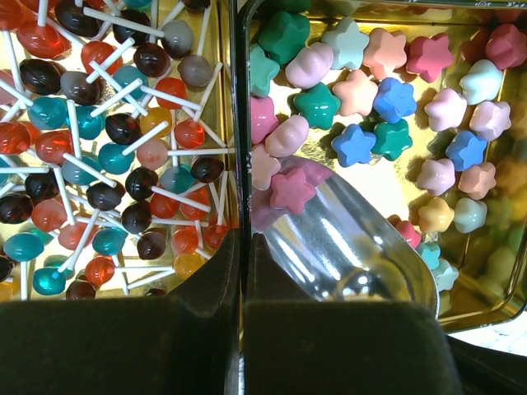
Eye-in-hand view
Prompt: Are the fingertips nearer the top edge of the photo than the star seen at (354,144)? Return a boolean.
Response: False.

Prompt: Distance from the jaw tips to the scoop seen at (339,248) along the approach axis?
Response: 0.9 cm along the approach axis.

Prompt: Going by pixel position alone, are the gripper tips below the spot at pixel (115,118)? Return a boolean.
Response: True.

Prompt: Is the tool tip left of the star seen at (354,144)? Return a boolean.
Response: True

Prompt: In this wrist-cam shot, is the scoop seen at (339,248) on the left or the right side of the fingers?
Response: Right!

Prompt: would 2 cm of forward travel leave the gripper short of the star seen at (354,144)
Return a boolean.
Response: True

